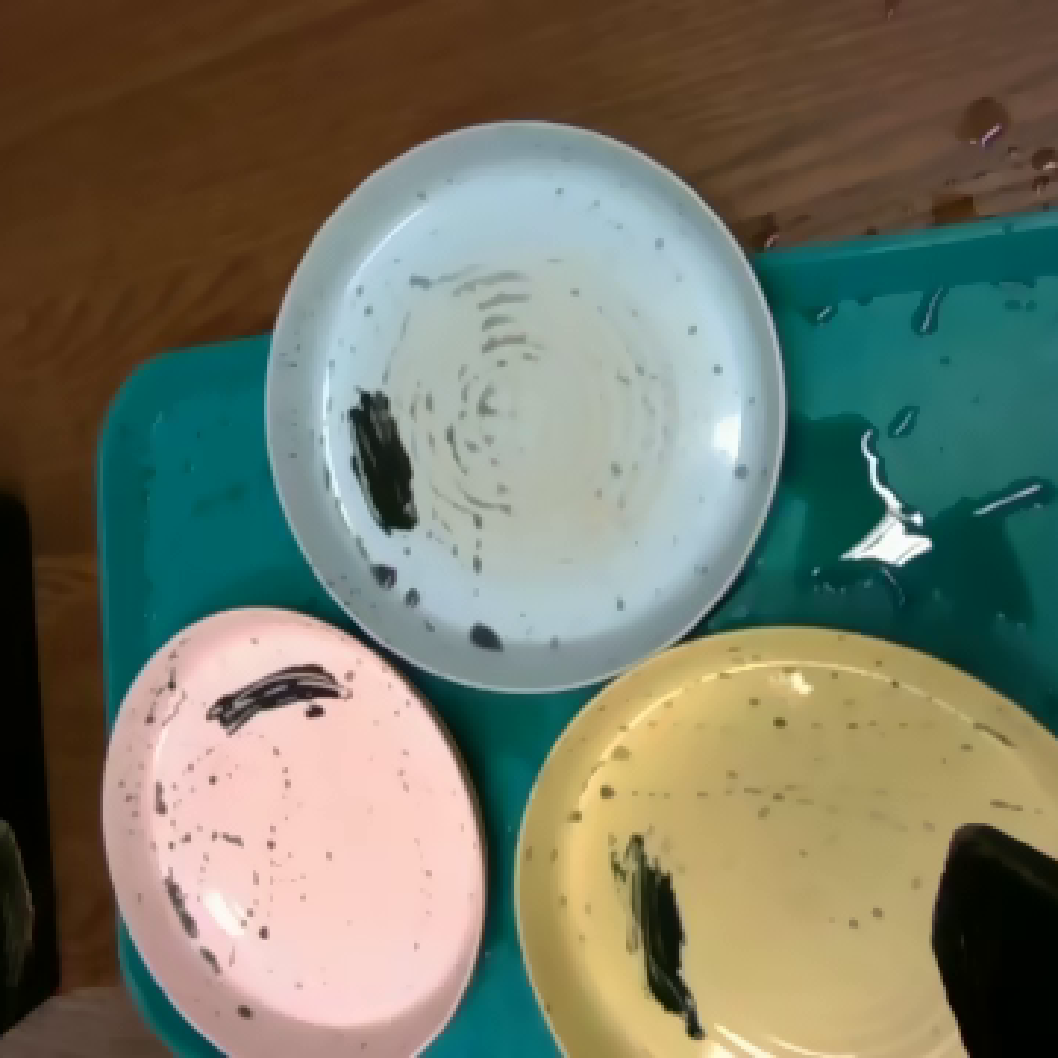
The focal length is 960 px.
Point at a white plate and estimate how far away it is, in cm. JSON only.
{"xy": [527, 380], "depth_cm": 32.9}
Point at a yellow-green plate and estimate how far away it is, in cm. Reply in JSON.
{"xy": [768, 774], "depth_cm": 30.3}
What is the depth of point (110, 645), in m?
0.42
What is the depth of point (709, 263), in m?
0.29
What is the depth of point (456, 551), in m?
0.35
